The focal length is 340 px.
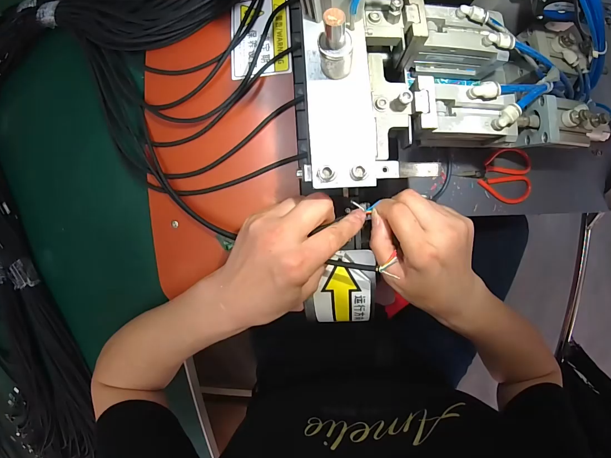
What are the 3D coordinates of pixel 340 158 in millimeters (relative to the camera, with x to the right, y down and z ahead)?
(22, -44, 209)

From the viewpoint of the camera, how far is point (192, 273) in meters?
0.32

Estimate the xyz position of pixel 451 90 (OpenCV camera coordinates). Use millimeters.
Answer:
(113, -108, 235)

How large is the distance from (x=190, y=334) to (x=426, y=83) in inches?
10.35

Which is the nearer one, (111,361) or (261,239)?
(261,239)

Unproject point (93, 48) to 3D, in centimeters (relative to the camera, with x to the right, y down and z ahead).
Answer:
(-23.7, -20.2, 28.8)

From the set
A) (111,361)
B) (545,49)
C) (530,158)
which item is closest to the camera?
(545,49)

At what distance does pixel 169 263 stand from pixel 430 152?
32.7cm

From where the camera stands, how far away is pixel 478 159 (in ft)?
1.27

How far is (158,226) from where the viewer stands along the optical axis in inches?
12.42

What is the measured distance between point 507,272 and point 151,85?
2.026 feet

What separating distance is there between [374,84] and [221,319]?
0.21m

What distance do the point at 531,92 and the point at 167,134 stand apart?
32.4 centimetres

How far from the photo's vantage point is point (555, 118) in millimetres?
231

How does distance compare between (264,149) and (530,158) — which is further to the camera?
(530,158)

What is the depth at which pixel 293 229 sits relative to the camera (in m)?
0.23

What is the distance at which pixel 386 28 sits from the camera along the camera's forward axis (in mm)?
227

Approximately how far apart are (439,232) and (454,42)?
156mm

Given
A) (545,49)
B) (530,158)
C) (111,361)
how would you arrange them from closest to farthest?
(545,49) < (111,361) < (530,158)

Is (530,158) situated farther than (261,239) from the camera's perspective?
Yes

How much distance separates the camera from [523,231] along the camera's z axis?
0.56m

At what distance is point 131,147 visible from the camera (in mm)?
306

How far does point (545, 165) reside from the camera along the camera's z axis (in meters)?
0.38
